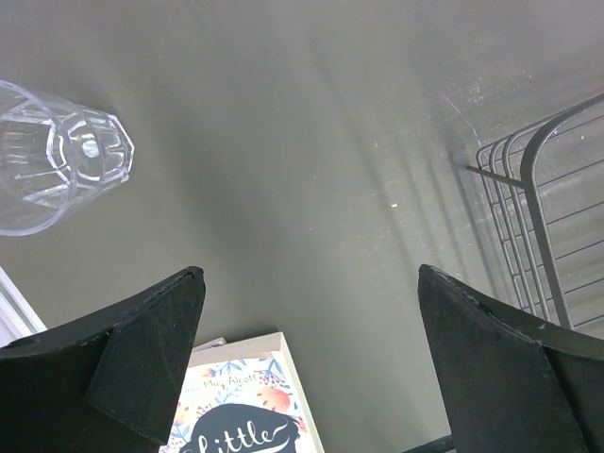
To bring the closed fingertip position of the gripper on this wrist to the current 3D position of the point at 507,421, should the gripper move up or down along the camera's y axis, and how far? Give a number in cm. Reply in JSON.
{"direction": "down", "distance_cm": 2.4}

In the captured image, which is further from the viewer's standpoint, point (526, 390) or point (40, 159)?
point (40, 159)

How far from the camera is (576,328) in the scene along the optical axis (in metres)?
0.312

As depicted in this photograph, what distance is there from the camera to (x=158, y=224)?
11.65 inches

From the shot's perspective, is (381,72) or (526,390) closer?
(526,390)

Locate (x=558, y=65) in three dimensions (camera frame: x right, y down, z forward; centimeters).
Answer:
(18.0, -11.6, 26.1)

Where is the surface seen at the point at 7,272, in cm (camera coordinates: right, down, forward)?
(-25.4, 3.8, 30.8)

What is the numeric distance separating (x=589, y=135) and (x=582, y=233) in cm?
7.7

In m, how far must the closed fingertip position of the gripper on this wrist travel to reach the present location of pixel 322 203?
0.146

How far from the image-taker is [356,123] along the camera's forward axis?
0.898ft

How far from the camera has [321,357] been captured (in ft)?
1.063

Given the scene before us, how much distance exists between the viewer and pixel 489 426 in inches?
3.50

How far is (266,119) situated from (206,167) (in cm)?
5.9

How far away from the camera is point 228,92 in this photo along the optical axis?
0.269m

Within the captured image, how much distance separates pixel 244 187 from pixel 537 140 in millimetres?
195

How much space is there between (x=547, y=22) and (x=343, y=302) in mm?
254

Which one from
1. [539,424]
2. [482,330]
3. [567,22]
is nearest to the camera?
[539,424]

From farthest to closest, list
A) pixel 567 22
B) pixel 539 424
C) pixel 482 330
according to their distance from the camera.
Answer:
pixel 567 22 → pixel 482 330 → pixel 539 424

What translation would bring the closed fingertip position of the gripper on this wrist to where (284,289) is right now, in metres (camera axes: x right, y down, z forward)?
(-0.020, 0.033, 0.159)

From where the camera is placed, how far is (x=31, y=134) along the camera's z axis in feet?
0.858

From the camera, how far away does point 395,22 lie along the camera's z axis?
0.838 feet

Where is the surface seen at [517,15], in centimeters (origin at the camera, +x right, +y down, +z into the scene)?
(14.6, -14.7, 25.3)

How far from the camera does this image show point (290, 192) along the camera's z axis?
288 mm

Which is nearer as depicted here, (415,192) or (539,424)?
(539,424)

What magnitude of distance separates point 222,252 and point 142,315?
8.07 inches

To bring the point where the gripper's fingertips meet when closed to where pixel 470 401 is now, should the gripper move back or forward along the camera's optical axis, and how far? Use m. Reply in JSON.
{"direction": "back", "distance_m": 0.050}

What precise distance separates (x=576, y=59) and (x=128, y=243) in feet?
1.199
